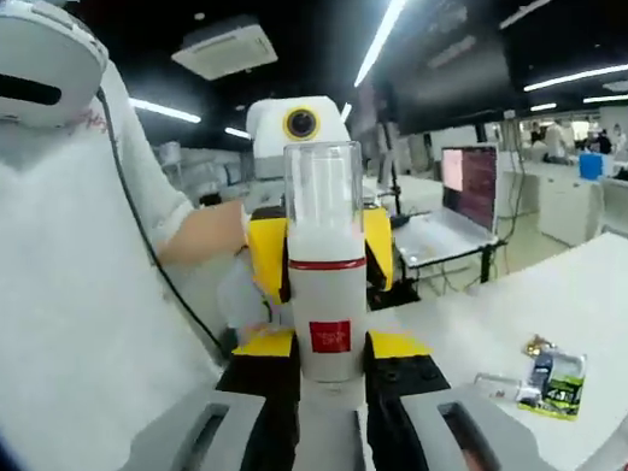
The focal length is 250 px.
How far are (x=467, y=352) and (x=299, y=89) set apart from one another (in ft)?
13.89

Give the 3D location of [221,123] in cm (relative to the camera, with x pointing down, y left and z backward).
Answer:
(-226.8, 195.6, -466.9)

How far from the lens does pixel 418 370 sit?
0.236ft

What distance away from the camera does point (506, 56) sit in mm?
288

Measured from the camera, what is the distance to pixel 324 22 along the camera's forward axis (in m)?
1.90

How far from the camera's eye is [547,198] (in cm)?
188.1

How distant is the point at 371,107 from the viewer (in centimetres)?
134.0

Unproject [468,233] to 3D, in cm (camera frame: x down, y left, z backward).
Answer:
(-0.1, -43.2, -62.6)

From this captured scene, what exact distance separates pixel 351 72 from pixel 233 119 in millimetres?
2654

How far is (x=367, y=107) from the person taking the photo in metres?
1.40

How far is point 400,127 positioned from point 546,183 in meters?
2.37

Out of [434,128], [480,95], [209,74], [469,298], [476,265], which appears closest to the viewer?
[480,95]

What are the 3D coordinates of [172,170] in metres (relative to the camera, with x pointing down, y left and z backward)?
(-1.238, 2.831, -4.421)

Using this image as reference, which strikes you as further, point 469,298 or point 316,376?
point 469,298

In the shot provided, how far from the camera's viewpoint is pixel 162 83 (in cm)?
240.5

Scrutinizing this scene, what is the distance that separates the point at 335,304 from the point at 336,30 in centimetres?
297.8

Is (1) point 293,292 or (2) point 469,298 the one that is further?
(2) point 469,298

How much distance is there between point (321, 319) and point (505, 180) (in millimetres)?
3768

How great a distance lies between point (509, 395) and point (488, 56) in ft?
2.10

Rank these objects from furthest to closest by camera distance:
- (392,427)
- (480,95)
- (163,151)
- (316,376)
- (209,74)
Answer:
(163,151), (209,74), (480,95), (316,376), (392,427)

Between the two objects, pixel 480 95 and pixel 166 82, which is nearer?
pixel 480 95

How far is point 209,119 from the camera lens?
4417 mm

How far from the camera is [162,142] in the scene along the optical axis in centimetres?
429.4
